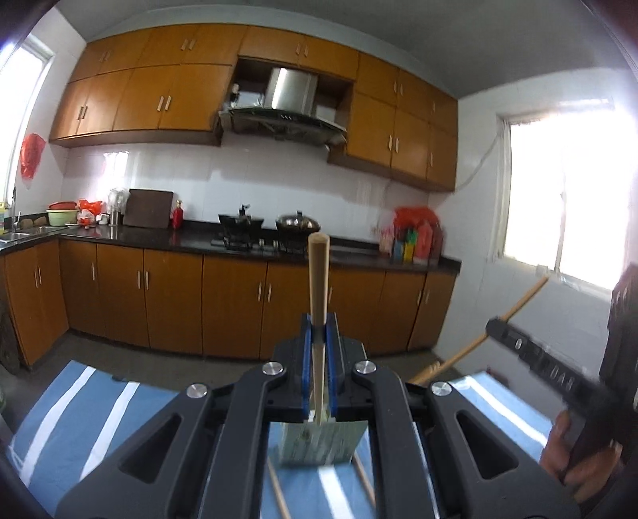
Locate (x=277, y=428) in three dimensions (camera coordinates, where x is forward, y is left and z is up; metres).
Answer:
(0.387, 0.077, -0.322)

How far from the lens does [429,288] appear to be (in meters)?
1.77

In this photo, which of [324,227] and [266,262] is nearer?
[266,262]

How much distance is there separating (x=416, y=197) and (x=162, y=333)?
8.005 feet

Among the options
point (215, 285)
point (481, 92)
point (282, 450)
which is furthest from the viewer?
point (481, 92)

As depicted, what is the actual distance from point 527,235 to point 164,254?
2.45 m

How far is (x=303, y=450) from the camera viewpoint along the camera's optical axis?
0.29 meters

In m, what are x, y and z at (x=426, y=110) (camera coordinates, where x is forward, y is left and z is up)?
(1.680, -0.943, 1.301)

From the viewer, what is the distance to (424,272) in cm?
173.3

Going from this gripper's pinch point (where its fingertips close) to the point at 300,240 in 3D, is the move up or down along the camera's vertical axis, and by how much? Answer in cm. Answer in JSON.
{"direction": "up", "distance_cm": 17.8}

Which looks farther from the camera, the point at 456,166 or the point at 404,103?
the point at 456,166

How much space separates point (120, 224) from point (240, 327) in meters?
1.29

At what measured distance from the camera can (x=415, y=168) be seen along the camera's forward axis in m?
1.76

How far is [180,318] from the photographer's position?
51.34 inches

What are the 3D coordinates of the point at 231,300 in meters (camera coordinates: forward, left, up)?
(1.375, 0.514, -0.234)

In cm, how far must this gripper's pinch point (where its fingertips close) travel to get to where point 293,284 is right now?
134.7

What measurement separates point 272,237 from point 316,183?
60.9 centimetres

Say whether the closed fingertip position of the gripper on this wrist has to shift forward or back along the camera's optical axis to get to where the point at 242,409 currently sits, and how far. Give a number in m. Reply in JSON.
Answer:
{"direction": "back", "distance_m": 0.073}

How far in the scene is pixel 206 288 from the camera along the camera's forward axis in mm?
1317

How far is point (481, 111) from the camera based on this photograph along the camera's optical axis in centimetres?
152.2

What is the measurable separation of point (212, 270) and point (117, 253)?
2.081 ft

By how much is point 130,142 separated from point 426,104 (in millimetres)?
2521

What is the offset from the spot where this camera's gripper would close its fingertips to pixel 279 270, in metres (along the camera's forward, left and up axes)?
(1.293, 0.226, -0.021)

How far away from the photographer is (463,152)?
1782 millimetres

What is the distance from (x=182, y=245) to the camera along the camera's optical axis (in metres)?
1.26

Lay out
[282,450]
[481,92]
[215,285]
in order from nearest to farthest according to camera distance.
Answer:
[282,450]
[215,285]
[481,92]

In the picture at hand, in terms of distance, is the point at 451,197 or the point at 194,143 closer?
the point at 194,143
